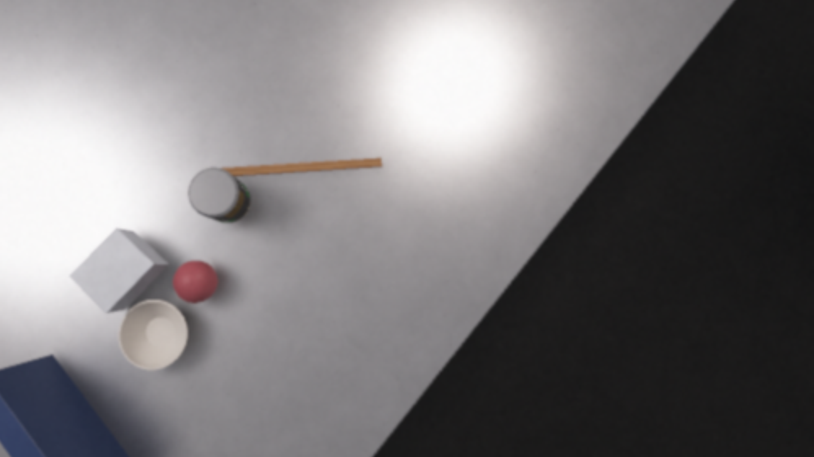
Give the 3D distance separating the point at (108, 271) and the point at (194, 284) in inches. 5.1
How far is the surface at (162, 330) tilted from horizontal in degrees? 0
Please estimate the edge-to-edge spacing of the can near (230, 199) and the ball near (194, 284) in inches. 2.6
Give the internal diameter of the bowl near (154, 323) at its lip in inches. 3.9
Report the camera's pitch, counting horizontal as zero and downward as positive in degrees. 83
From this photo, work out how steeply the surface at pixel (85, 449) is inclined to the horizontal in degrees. 90
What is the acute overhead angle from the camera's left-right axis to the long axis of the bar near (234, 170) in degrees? 4
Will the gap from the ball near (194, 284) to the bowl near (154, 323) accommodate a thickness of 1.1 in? nope
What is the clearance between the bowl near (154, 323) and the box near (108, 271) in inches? 0.6
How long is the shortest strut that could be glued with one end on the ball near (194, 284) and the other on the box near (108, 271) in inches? 1.0
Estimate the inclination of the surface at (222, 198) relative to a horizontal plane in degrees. 1
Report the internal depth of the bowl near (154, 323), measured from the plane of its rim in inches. 1.5
